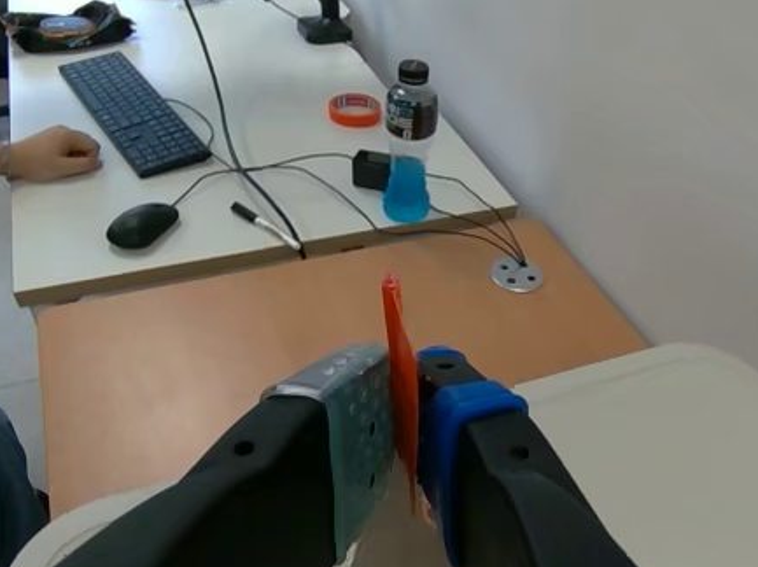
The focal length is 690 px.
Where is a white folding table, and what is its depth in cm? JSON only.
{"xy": [722, 501], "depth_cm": 46.6}
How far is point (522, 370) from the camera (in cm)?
83.1
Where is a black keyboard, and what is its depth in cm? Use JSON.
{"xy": [132, 112], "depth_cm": 110.7}
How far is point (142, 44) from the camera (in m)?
1.30
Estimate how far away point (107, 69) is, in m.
1.19
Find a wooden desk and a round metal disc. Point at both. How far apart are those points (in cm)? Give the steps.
Wooden desk: at (195, 333), depth: about 81.5 cm
Round metal disc: at (515, 273), depth: about 95.9 cm
Gap in the image plane: about 40.1 cm
Depth gap = 95.9 - 81.5 = 14.4 cm
Straight-line distance = sqrt(gap in the image plane^2 + depth gap^2) = sqrt(40.1^2 + 14.4^2) = 42.6 cm
